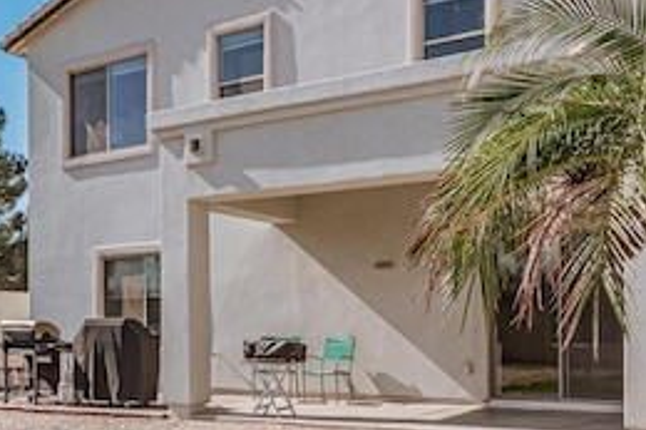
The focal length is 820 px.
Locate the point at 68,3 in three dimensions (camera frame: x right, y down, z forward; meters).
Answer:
(-5.33, -4.33, 17.52)

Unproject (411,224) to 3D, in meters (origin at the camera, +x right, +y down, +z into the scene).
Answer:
(1.52, 0.22, 14.77)

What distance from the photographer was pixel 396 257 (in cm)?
1483

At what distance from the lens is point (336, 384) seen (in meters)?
15.2

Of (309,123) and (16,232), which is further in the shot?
(16,232)

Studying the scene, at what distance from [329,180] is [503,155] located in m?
6.92

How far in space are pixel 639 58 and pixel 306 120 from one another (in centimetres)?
714

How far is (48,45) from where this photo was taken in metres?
17.9

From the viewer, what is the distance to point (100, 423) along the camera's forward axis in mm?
12611

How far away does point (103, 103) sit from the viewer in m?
17.1

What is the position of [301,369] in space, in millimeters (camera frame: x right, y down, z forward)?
(-411, 2915, 15304)

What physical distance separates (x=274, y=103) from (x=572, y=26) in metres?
7.14

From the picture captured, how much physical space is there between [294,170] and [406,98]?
1.94m

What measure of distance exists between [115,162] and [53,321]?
139 inches

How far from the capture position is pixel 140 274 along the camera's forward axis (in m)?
16.0

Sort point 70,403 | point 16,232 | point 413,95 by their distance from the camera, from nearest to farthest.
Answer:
point 413,95 → point 70,403 → point 16,232

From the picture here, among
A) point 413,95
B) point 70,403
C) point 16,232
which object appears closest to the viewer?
point 413,95

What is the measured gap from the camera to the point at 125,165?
16.3m

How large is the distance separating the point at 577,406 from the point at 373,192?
5.10 meters

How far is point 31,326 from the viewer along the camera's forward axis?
15.0 m

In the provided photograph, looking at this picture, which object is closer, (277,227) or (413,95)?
(413,95)

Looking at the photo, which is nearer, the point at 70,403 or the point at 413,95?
the point at 413,95

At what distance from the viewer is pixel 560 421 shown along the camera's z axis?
39.5ft
